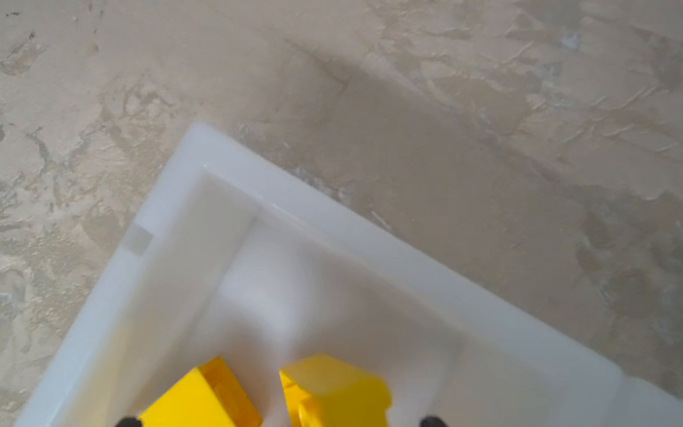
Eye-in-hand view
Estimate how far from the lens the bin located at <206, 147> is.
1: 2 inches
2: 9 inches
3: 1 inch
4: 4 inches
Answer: 4
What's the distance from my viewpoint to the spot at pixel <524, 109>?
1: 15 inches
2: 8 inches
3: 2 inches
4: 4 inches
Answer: 2
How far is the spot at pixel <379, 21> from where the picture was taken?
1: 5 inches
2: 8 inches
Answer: 2
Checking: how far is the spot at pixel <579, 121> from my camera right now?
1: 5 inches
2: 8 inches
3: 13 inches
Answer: 2
